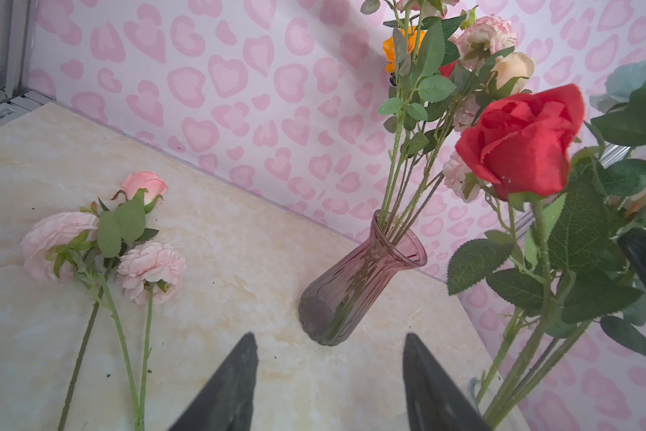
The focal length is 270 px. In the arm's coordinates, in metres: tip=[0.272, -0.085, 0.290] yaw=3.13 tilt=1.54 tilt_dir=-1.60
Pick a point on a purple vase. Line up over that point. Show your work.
Purple vase: at (339, 297)
Spot straight below the gripper: below the image
Offset right in the image ≈ 0.158 m
Offset up in the image ≈ 0.239 m
Image right, in the arm's axes = (cos(yaw), sin(yaw)) = (cos(3.13), sin(3.13)) = (-1.000, 0.012)
Image up, in the arm's axes = (-sin(yaw), cos(yaw)) = (-0.012, -1.000)
Move = offset right × image right + offset up × image up = 0.158 × (-1.000, 0.012) + 0.239 × (-0.012, -1.000) = (-0.161, -0.237) m
Target = tip + move = (0.272, -0.085) + (-0.161, -0.237) = (0.111, -0.322) m
Length of the move = √((-0.161)² + (-0.237)²) = 0.287 m
Already lined up (within 0.02 m)? 0.287 ≥ 0.02, so no
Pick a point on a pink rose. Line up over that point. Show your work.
Pink rose: at (57, 229)
Spot straight below the gripper: below the image
Offset right in the image ≈ -0.182 m
Offset up in the image ≈ 0.179 m
Image right, in the arm's axes = (cos(yaw), sin(yaw)) = (cos(3.13), sin(3.13)) = (-1.000, 0.012)
Image up, in the arm's axes = (-sin(yaw), cos(yaw)) = (-0.012, -1.000)
Move = offset right × image right + offset up × image up = -0.182 × (-1.000, 0.012) + 0.179 × (-0.012, -1.000) = (0.180, -0.181) m
Target = tip + move = (0.272, -0.085) + (0.180, -0.181) = (0.452, -0.266) m
Length of the move = √(0.180² + (-0.181)²) = 0.255 m
Already lined up (within 0.02 m)? 0.255 ≥ 0.02, so no
